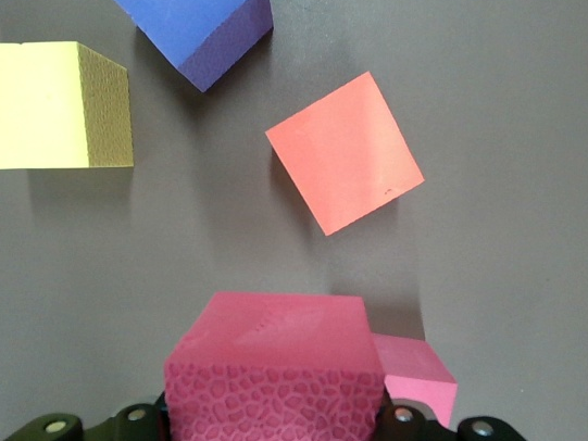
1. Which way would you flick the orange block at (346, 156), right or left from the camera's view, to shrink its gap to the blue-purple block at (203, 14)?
Left
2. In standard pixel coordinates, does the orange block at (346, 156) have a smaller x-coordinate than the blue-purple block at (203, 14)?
No
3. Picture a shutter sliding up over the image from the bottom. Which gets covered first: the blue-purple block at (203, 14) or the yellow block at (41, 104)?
The yellow block
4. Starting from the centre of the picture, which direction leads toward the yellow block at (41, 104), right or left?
Left
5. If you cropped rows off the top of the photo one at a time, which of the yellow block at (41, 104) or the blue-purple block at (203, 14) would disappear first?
The blue-purple block
